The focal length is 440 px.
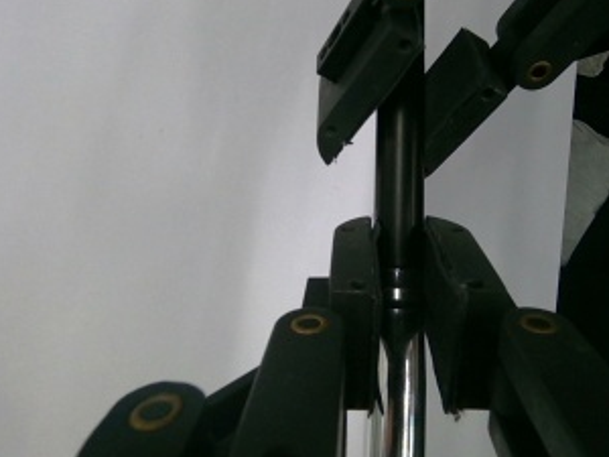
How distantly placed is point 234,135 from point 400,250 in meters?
0.142

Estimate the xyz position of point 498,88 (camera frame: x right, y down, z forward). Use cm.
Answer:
(4.6, -3.4, 10.1)

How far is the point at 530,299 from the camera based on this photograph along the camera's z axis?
196mm

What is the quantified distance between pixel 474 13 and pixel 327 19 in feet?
0.247

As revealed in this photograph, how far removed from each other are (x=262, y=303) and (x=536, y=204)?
139 millimetres

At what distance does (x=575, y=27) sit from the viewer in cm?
8.8

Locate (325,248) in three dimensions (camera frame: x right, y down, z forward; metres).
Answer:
(0.010, 0.009, 0.203)

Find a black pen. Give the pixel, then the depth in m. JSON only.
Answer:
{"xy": [400, 179], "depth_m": 0.089}

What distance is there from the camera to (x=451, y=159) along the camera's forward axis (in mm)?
207

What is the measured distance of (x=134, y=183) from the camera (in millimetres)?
210

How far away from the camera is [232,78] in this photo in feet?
0.712

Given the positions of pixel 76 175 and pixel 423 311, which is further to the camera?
pixel 76 175

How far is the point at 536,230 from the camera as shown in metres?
0.201

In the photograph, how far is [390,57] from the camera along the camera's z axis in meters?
0.093

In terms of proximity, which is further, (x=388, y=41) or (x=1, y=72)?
(x=1, y=72)

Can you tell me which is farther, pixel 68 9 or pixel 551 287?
pixel 68 9

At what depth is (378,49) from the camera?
0.092 m

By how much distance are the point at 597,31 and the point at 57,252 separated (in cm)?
21.4
